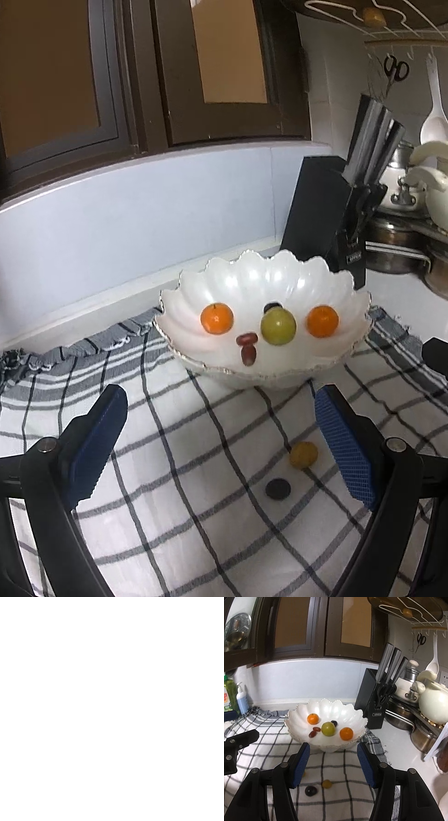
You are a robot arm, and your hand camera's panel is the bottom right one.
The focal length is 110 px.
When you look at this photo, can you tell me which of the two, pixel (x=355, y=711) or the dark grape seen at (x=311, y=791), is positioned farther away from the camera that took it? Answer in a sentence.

For pixel (x=355, y=711) versus the dark grape seen at (x=311, y=791), the deeper object is pixel (x=355, y=711).

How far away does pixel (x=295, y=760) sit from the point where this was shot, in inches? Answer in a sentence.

From where the picture was taken, pixel (x=295, y=760) is about 3.1 inches away.

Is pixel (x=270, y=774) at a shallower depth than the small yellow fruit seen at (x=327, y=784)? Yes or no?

yes

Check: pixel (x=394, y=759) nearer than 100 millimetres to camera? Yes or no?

no

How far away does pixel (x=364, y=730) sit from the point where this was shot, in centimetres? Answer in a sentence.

The camera is separated from pixel (x=364, y=730) by 30.6 centimetres.

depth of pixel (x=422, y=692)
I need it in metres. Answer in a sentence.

Seen from the camera, pixel (x=422, y=692) lies at a depth of 0.223 metres.

